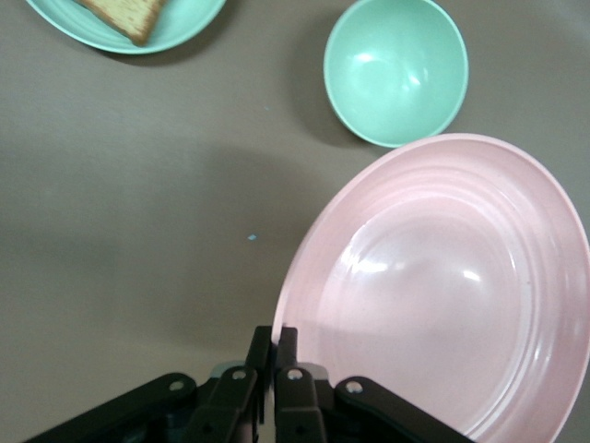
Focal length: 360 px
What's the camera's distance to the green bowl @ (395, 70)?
35.6 cm

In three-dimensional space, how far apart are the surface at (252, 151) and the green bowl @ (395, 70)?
16.5 cm

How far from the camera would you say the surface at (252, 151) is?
36.3 cm

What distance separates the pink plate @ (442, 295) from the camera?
19.9 cm

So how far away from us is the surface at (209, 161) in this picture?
35.9 cm

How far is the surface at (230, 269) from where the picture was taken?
37.6 cm

